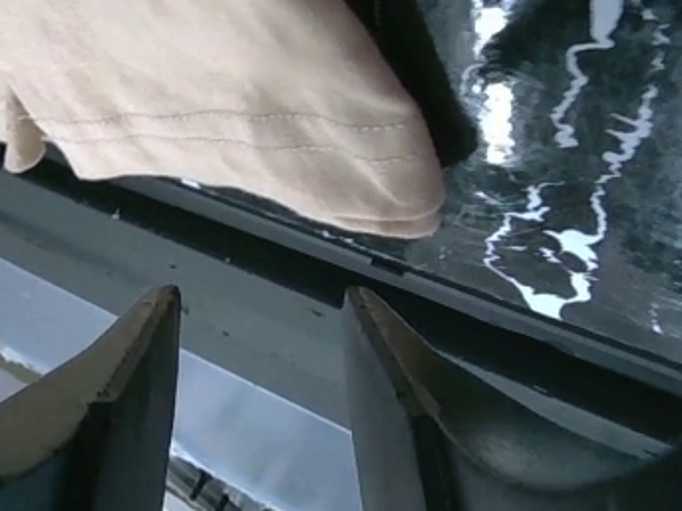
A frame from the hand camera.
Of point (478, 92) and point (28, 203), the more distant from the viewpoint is point (28, 203).
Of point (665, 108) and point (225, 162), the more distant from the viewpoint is point (225, 162).
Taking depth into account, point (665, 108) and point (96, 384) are 9.0 cm apart.
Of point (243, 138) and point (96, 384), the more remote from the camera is point (243, 138).
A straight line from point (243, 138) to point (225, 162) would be 1.3 cm long.
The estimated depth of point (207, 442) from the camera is 62.2 cm.
